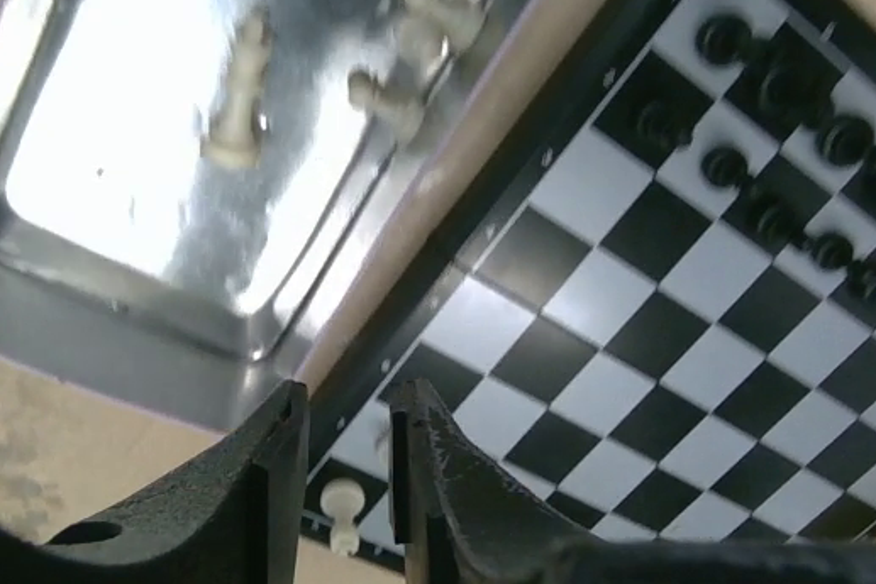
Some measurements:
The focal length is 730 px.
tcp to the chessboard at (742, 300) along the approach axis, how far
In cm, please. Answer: 9.7 cm
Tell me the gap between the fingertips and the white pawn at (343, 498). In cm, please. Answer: 16.3 cm
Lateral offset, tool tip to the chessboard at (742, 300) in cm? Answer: Right by 14.0 cm
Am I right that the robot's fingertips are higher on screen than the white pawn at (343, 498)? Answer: Yes
